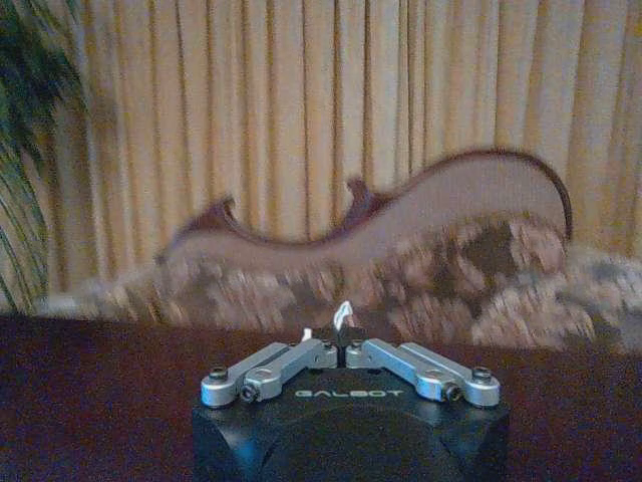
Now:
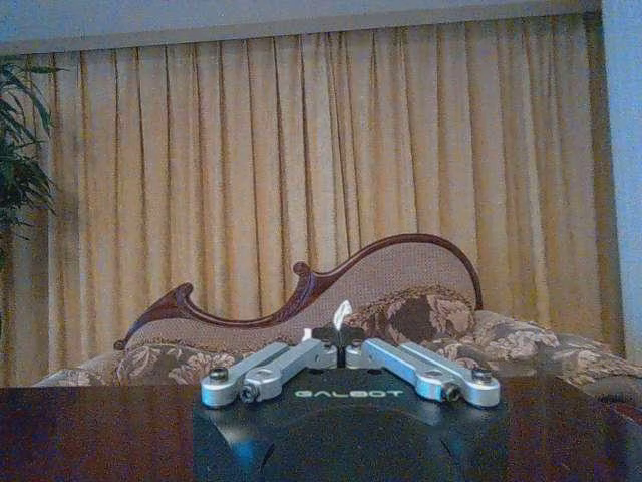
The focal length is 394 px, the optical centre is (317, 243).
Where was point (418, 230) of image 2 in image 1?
[499, 142]
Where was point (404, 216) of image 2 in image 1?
[483, 124]
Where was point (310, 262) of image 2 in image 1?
[366, 179]
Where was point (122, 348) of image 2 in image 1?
[162, 263]
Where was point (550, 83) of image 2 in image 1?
out of view
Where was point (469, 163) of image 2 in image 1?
[574, 59]
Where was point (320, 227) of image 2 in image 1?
[379, 137]
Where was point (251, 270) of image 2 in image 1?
[298, 184]
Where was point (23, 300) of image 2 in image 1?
[70, 207]
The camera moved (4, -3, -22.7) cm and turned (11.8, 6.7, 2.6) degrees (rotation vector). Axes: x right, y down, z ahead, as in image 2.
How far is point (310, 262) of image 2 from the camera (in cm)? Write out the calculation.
Match in image 1: (366, 179)
Lens distortion: small
Corrected for the turn = (366, 179) rotated by (-11.8, -6.7, -2.6) degrees = (318, 260)
Parallax in x = 318 - 310 = 8 px, too small to triangulate
Depth by eye: about 235.7 cm
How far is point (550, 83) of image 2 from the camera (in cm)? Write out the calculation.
Match in image 1: out of view, so can't triangulate
Depth by eye: about 232.8 cm
